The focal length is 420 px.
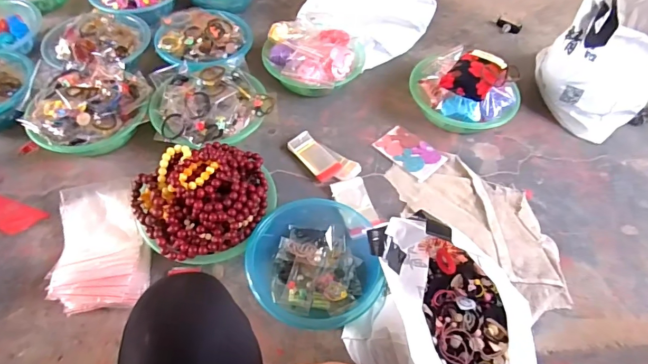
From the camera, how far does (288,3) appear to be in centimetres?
126.9

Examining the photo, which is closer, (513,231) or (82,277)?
(82,277)

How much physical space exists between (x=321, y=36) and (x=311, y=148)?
11.69 inches

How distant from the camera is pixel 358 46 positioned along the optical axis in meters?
1.047

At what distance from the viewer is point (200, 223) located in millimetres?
678

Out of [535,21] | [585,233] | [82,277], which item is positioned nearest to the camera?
[82,277]

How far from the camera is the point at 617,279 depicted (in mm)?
795

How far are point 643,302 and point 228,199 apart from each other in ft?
2.491

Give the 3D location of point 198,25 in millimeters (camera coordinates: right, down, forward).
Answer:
(-297, -370, 999)

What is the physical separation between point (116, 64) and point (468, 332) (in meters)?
0.855

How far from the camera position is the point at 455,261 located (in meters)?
0.652

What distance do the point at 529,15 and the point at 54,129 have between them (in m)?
1.303

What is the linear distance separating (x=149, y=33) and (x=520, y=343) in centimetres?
101.0

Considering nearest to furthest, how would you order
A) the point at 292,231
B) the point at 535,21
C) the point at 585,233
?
the point at 292,231
the point at 585,233
the point at 535,21

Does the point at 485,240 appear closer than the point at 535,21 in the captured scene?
Yes

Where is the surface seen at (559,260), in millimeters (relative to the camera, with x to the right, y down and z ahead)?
(436, 147, 792)

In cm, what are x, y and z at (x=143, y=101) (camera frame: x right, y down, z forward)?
(-38.1, -16.9, 88.3)

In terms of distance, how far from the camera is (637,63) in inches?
38.18

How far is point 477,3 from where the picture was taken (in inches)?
52.69

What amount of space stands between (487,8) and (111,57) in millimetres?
1074

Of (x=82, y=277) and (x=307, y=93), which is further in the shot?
(x=307, y=93)

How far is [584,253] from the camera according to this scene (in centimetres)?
82.0

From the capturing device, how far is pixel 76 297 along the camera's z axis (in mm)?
653
